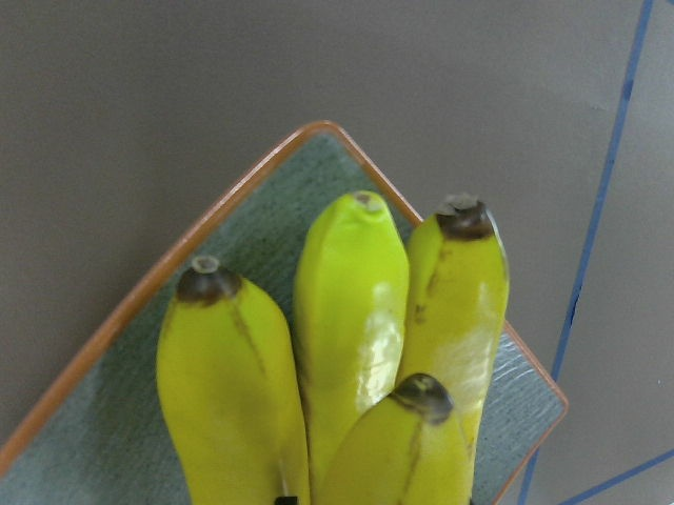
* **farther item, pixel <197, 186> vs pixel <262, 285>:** pixel <197, 186>
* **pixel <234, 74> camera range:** 182 millimeters
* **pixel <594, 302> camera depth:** 364 millimeters
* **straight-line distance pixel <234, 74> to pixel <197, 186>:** 44 millimeters
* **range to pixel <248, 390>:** 123 millimeters
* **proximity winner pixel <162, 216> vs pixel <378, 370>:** pixel <378, 370>
